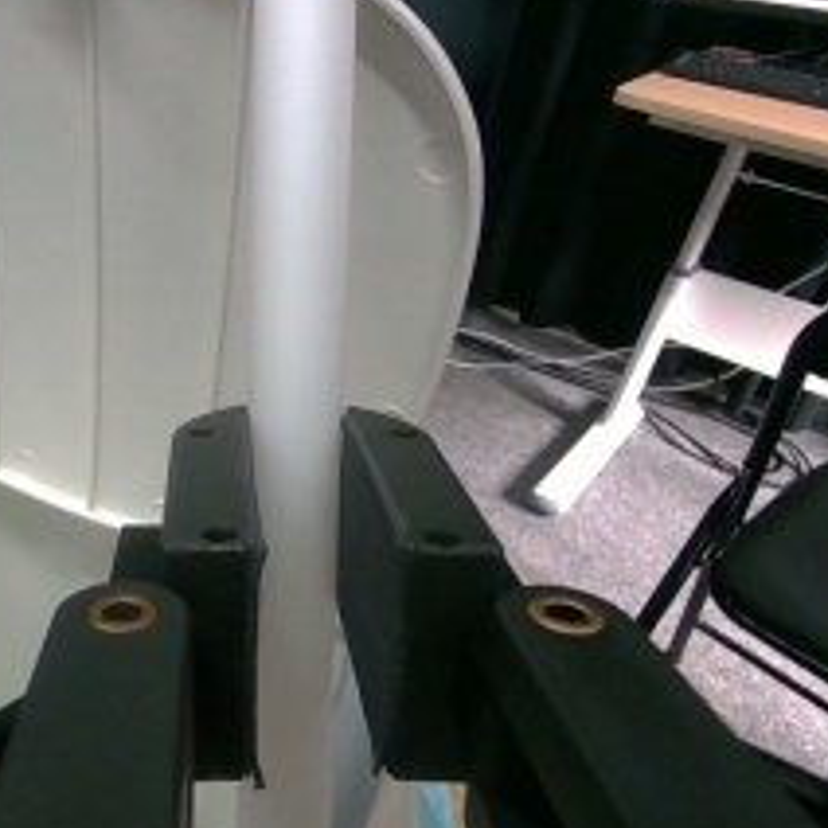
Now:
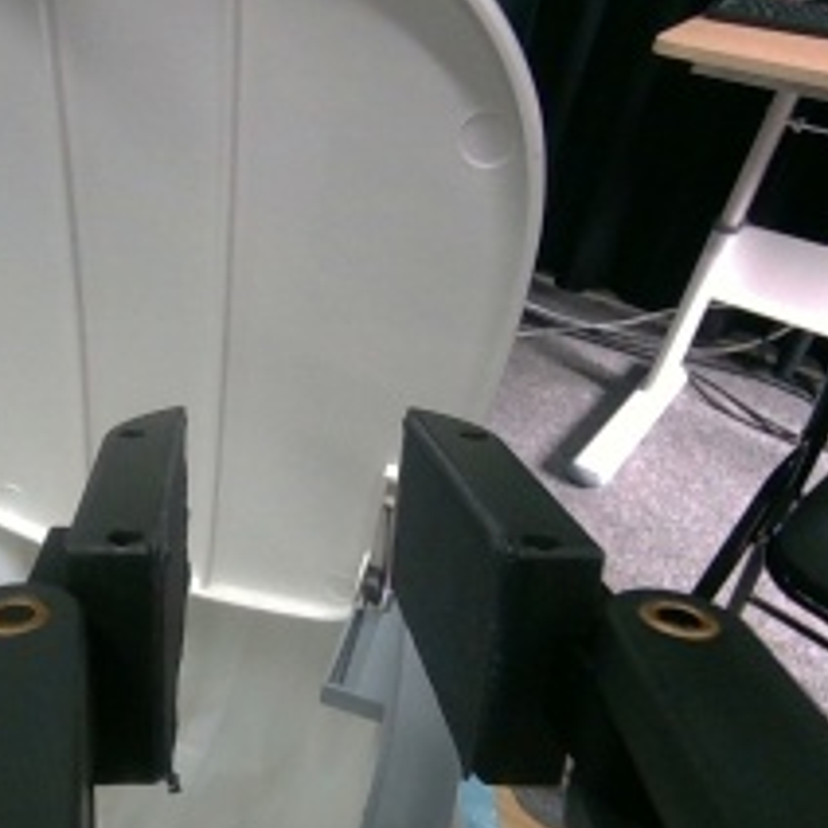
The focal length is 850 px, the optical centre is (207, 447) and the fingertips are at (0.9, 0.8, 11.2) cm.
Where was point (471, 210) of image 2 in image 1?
[424, 219]
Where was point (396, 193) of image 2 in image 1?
[367, 201]
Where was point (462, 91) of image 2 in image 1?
[420, 119]
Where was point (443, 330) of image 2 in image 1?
[393, 334]
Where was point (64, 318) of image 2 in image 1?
[84, 305]
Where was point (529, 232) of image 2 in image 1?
[469, 240]
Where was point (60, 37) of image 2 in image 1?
[101, 71]
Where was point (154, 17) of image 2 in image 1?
[179, 56]
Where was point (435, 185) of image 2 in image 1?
[398, 195]
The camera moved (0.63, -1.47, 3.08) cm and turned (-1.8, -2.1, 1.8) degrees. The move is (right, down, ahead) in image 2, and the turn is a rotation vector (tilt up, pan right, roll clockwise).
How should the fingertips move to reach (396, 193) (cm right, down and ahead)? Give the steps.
Same point in image 1: (367, 201)
Lens distortion: small
Corrected for the turn = (367, 201) rotated by (1.8, 2.1, -1.8) degrees = (393, 164)
Disparity in y = 164 - 193 = -29 px
Pixels from centre = 164 - 447 = -283 px
Depth = (focal length * move down - pixels from centre * move ahead) / disparity = (850 * (-1.47) - (-283) * 3.08) / (-29) = (-1249.5 - (-871.64)) / (-29) = -377.86 / (-29) = 13.0 cm
Right of the camera = (x - centre x) * depth / focal length = (396 - 207) * 13.0 / 850 = 2.9 cm
Down from the camera = (y - centre y) * depth / focal length = (193 - 447) * 13.0 / 850 = -3.9 cm
Offset = (right, down, depth) - fingertips = (2.9, -3.9, 13.0) - (0.9, 0.8, 11.2) = (2.0, -4.7, 1.8) cm
Between the fingers? no
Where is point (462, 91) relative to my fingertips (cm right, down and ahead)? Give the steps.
Same point in image 1: (420, 119)
Lens distortion: small
Corrected for the turn = (420, 119) rotated by (1.8, 2.1, -1.8) degrees = (445, 77)
Disparity in x = 445 - 462 = -17 px
Pixels from centre = 445 - 207 = 238 px
Depth = (focal length * move right - pixels from centre * move ahead) / disparity = (850 * 0.63 - 238 * 3.08) / (-17) = (535.5 - 733.04) / (-17) = -197.54 / (-17) = 11.6 cm
Right of the camera = (x - centre x) * depth / focal length = (462 - 207) * 11.6 / 850 = 3.5 cm
Down from the camera = (y - centre y) * depth / focal length = (91 - 447) * 11.6 / 850 = -4.9 cm
Offset = (right, down, depth) - fingertips = (3.5, -4.9, 11.6) - (0.9, 0.8, 11.2) = (2.6, -5.7, 0.4) cm
Between the fingers? no
